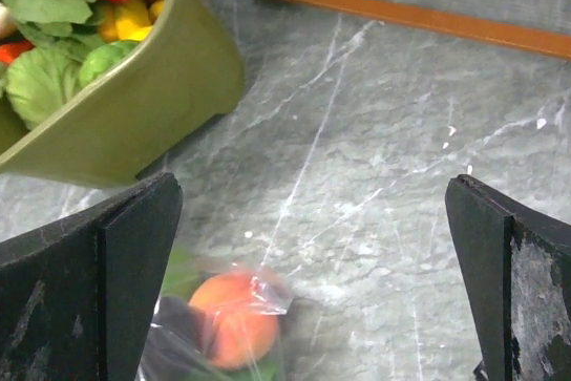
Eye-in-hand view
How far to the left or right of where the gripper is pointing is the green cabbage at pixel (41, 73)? 296 mm to the left
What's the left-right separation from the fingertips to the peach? 68 mm to the left
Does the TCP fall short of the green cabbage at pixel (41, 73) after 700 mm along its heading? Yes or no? no
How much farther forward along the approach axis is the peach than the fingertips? 27 mm
